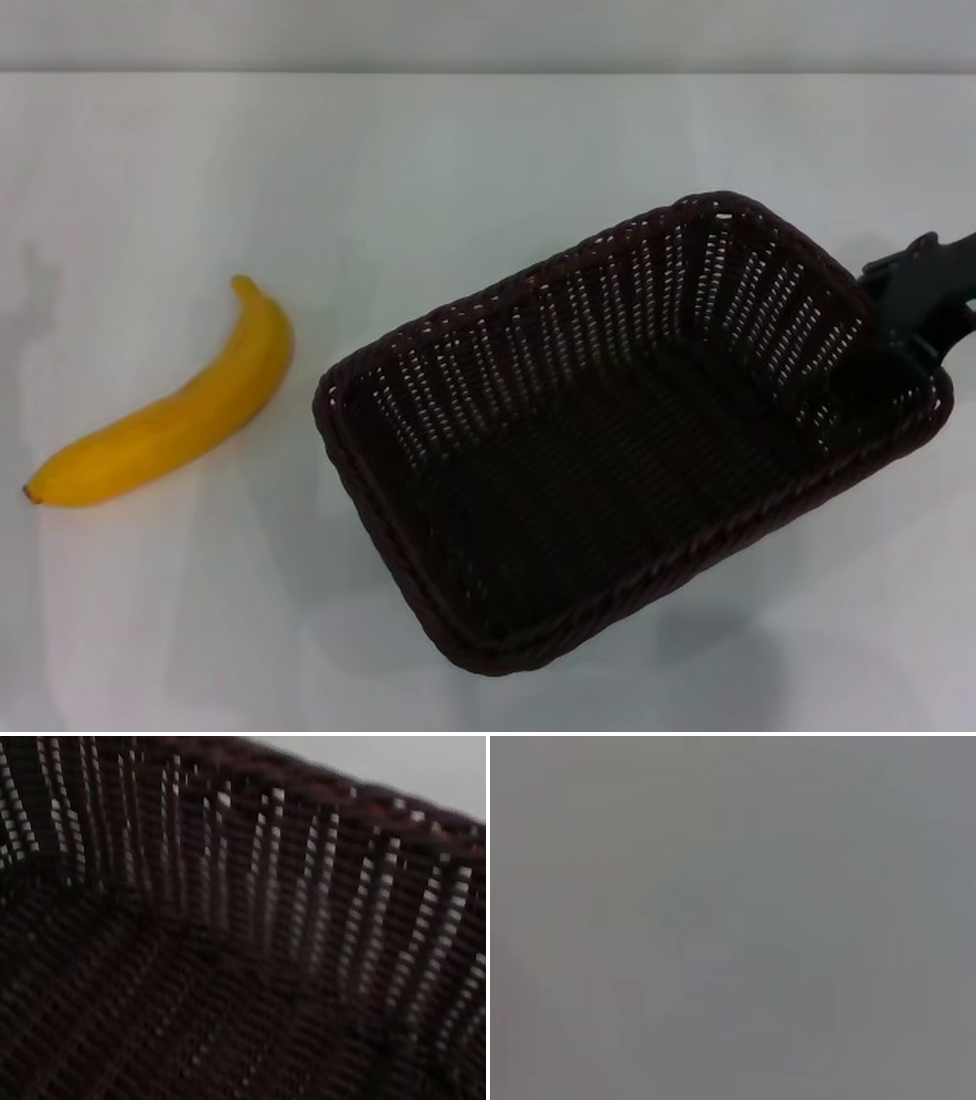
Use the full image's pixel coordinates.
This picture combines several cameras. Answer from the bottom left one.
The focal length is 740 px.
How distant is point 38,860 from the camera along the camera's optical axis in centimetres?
39.9

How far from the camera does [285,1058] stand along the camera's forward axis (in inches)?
13.35

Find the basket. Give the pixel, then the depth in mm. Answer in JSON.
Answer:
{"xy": [238, 992], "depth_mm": 358}

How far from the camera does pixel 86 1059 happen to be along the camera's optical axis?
34.7 centimetres

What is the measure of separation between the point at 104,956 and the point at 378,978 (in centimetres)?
13.7

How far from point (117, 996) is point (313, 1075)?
101 mm

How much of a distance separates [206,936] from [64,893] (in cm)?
8.3

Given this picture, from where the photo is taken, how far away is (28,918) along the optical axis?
39.0cm

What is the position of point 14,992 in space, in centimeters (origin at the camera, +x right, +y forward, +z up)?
(-11.0, 36.9, -3.5)

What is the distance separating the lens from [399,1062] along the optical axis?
33.4cm

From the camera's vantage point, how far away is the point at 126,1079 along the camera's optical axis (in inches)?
13.41

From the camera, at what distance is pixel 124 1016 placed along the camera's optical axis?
0.357 m

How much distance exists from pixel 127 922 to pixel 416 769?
174 mm

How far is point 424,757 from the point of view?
1.315 ft

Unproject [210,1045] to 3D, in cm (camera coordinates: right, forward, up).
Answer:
(-1.5, 34.6, -5.8)
